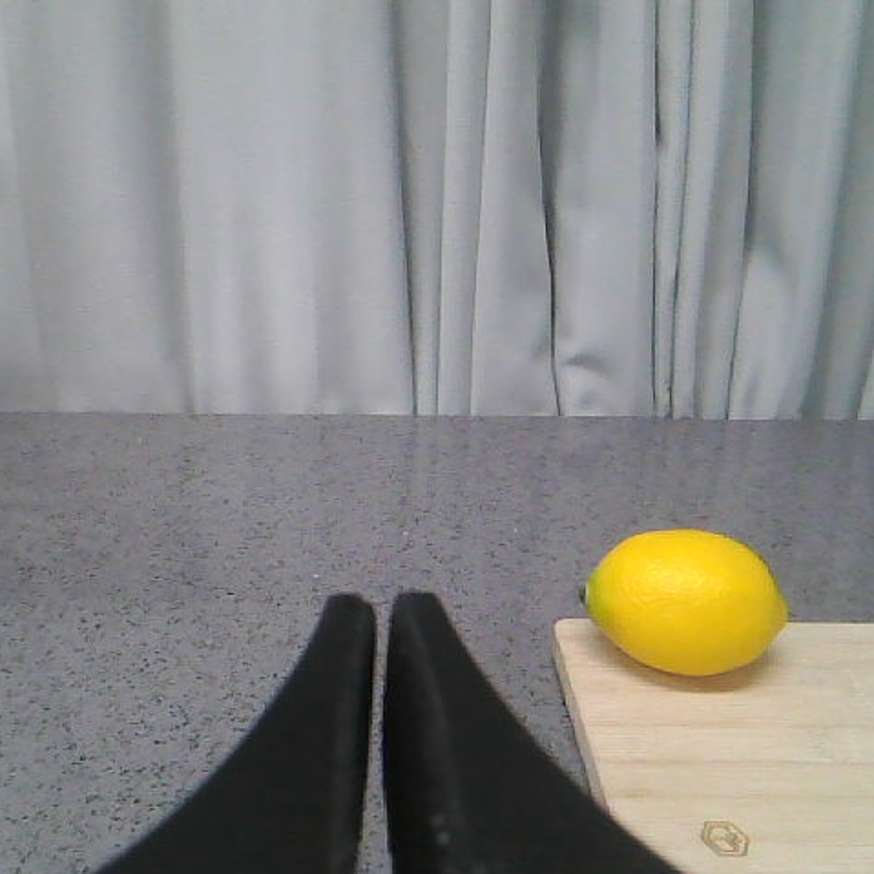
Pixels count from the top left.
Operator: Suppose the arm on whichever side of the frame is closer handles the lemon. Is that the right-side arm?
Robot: yes
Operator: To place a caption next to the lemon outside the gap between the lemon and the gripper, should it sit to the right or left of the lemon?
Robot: right
